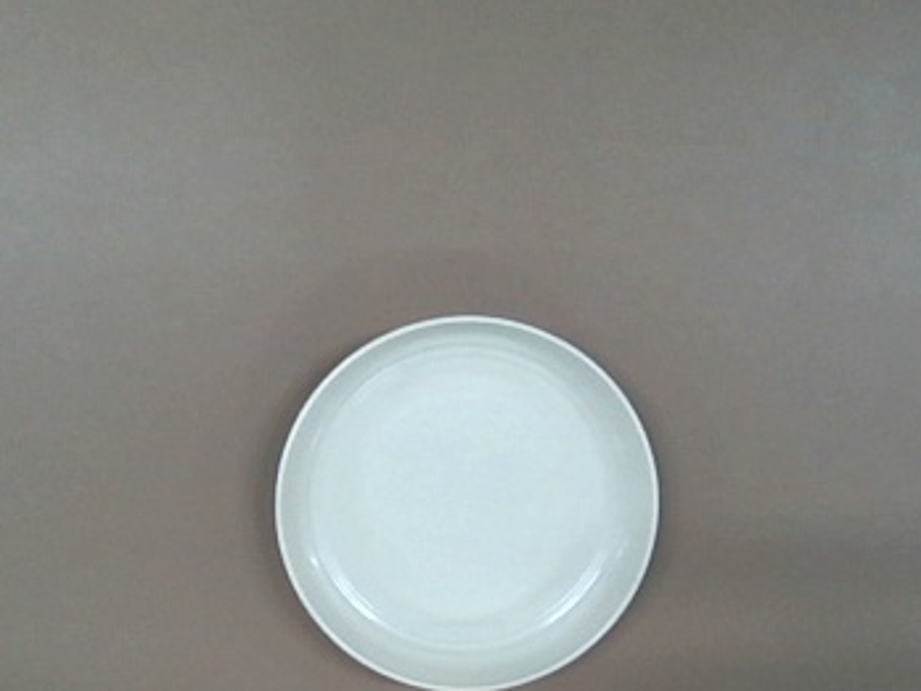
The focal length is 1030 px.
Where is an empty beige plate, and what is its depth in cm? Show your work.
Position in the image: (467, 504)
Endpoints: (273, 504), (660, 504)
Span in the image = 660 − 273 = 387 px
Physical span ≈ 20.1 cm
Distance from the camera = focal length × physical span ÷ span in the image = 1030 × 20.1 ÷ 387 = 53.5 cm
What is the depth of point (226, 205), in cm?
52.7
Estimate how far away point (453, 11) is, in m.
0.511
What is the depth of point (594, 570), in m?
0.552
